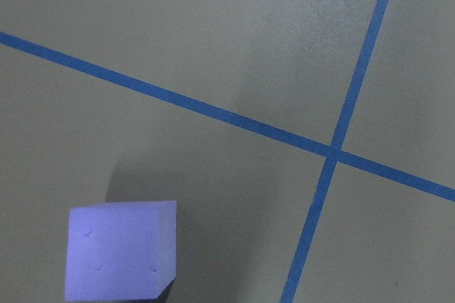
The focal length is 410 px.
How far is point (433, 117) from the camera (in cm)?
36.5
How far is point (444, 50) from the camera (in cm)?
37.7
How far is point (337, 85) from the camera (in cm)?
36.7
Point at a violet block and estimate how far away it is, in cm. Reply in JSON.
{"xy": [122, 243], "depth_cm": 27.6}
